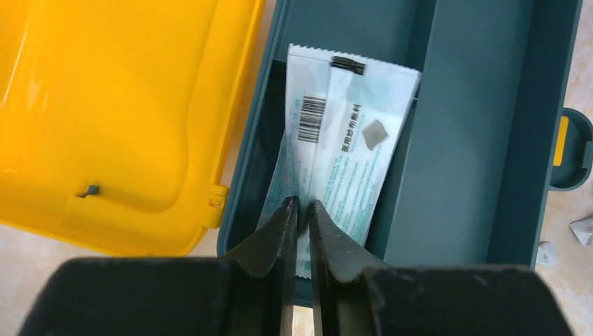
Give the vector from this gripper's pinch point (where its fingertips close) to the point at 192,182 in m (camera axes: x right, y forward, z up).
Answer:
(-0.055, 0.004, 0.012)

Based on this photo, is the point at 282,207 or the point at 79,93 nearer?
the point at 282,207

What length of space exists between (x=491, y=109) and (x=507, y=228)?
0.227ft

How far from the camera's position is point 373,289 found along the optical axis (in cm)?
3.5

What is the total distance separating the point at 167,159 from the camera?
171 millimetres

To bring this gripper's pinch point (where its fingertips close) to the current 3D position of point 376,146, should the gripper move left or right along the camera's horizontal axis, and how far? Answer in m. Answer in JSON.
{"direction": "right", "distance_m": 0.035}

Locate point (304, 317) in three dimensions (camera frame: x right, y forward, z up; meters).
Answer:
(0.003, 0.263, -0.130)

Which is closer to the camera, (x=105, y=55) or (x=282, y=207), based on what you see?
(x=282, y=207)

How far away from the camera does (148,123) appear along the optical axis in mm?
176

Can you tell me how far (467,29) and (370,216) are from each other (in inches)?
4.99

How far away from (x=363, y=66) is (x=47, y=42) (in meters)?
0.192

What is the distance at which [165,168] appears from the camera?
170 millimetres

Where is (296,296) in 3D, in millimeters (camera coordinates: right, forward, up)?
(-2, 140, -60)

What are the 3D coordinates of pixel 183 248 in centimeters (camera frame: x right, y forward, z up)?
(-5.7, 14.6, -3.9)

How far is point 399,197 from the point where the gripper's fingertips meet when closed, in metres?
0.056

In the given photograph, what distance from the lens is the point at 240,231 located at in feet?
0.464

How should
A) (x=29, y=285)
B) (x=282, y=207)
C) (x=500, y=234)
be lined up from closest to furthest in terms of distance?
(x=282, y=207), (x=500, y=234), (x=29, y=285)

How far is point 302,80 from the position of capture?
13.2cm

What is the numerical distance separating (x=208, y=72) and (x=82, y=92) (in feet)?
0.282

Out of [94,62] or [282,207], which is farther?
[94,62]

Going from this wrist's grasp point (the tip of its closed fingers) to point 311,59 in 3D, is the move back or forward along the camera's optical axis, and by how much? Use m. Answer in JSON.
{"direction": "back", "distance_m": 0.019}

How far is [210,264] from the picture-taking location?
0.109 feet

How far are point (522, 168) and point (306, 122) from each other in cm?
12.5

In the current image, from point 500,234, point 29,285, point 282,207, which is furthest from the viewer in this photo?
point 29,285

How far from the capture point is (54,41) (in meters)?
0.183

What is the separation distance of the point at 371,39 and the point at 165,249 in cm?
15.6

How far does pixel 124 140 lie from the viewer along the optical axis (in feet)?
0.576
